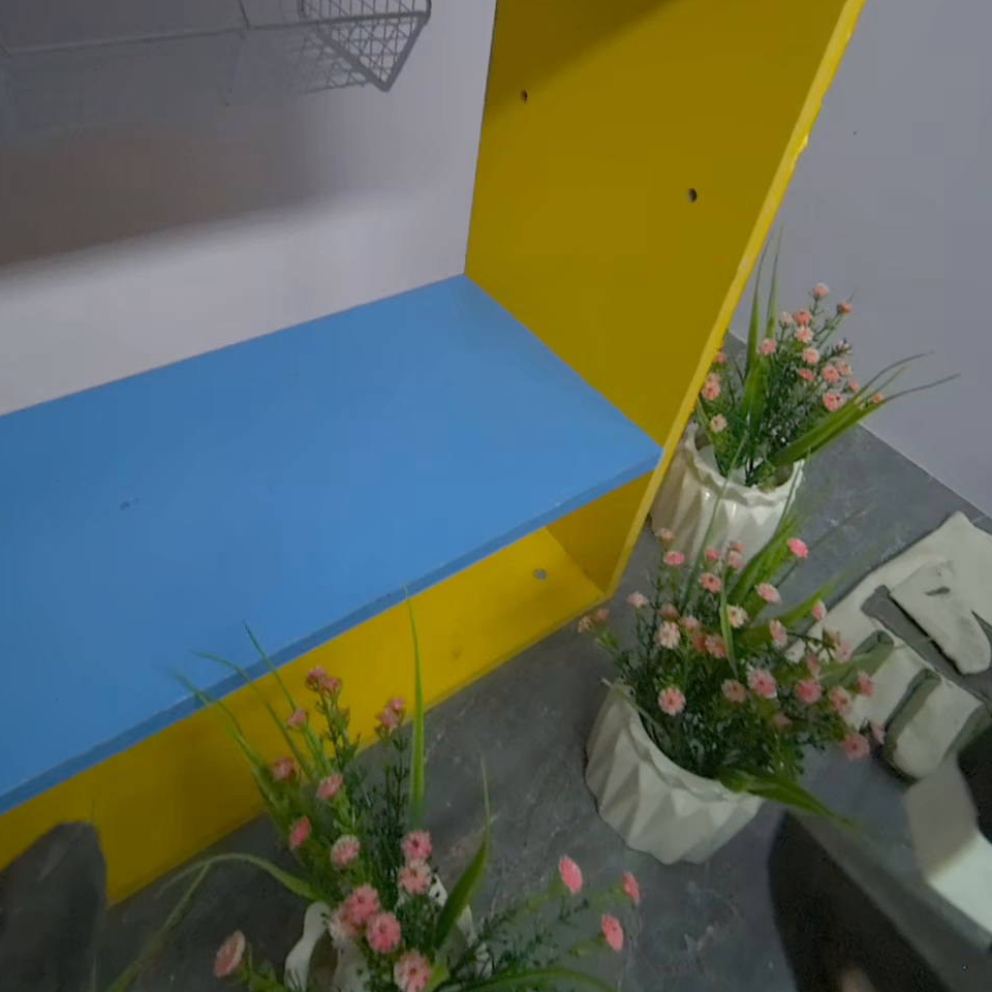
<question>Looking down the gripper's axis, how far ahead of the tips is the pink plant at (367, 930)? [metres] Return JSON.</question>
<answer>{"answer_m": 0.075}</answer>
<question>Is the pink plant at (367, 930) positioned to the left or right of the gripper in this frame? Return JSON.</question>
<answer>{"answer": "left"}</answer>
